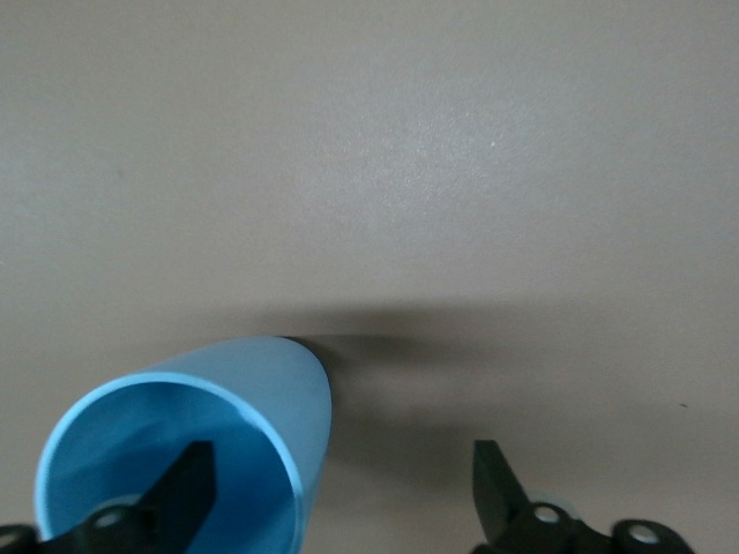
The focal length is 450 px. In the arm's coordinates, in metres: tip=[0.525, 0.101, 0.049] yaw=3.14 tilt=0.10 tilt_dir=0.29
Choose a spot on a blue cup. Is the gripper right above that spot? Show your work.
Blue cup: at (248, 399)
Going straight down, the gripper lands at: (362, 397)
Error right in the image ≈ -0.021 m
Error up in the image ≈ 0.033 m
Image right, in the arm's axes = (cos(yaw), sin(yaw)) = (cos(3.14), sin(3.14)) = (-1.000, 0.002)
Image up, in the arm's axes = (-sin(yaw), cos(yaw)) = (-0.002, -1.000)
Move = error right · image right + error up · image up = -0.021 · (-1.000, 0.002) + 0.033 · (-0.002, -1.000) = (0.021, -0.033) m
New position = tip + move = (0.525, 0.101) + (0.021, -0.033) = (0.546, 0.068) m
Distance to move = √(0.021² + (-0.033)²) = 0.039 m
Lined up (within 0.02 m)? 0.039 ≥ 0.02, so no
